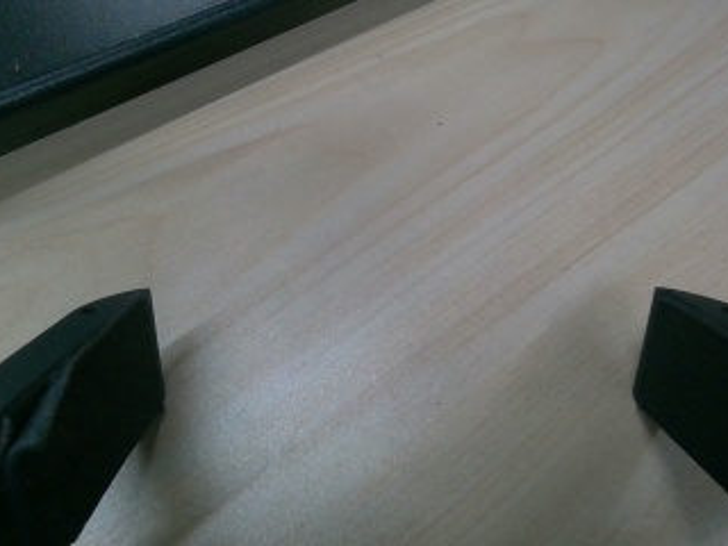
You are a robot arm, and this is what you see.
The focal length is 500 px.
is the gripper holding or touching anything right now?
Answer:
No, nothing between the jaws
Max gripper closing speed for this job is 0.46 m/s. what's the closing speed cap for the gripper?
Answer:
The gripper closing speed is capped at 0.46 m/s.
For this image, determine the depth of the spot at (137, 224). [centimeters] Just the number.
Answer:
13.5
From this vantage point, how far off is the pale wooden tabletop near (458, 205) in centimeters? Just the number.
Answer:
14.4
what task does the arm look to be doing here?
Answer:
No clear task is visible; the open gripper is just over an empty patch of the surface.
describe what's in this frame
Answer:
Two dark gripper jaws are open over a bare, pale wood-grain surface, with part of a dark object at the top left.
